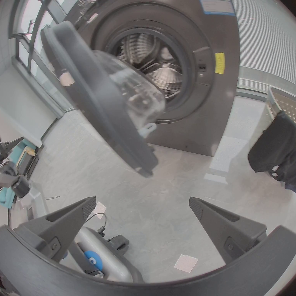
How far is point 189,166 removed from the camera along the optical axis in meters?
0.548

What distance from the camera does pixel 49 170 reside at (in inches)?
42.79

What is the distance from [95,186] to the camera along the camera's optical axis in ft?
2.215

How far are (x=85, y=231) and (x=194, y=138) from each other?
0.661m

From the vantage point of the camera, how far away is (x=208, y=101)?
10.80 inches

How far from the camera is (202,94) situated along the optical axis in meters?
0.269

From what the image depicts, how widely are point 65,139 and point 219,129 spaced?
6.410ft

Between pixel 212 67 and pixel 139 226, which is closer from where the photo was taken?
pixel 212 67

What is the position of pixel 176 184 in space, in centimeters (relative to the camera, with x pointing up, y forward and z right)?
(-19.5, 51.8, 15.7)

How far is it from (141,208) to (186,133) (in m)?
0.453

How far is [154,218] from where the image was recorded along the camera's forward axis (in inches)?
17.74

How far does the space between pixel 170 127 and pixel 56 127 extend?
3.187m

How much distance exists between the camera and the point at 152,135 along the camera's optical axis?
606mm

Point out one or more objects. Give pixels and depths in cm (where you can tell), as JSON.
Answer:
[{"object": "drum", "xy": [151, 58], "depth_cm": 45.5}, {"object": "clothes", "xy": [286, 152]}, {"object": "small paper square", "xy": [186, 263]}, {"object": "basket", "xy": [294, 112]}]

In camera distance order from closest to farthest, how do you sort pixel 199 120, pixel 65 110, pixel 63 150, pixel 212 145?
pixel 199 120, pixel 212 145, pixel 63 150, pixel 65 110

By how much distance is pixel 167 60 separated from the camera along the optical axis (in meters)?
0.437

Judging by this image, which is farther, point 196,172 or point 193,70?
point 196,172

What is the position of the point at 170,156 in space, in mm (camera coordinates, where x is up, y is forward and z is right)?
(-51, 624, 138)
